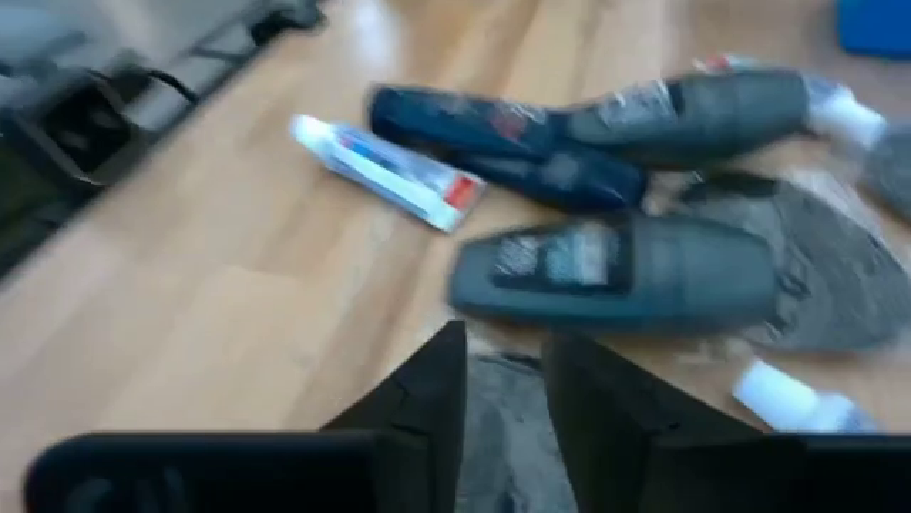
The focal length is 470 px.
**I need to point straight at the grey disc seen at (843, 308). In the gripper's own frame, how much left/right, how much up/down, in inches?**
It's 5.3 inches right and 0.9 inches down.

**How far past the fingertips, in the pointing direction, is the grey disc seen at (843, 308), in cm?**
Around 6.1 centimetres forward.

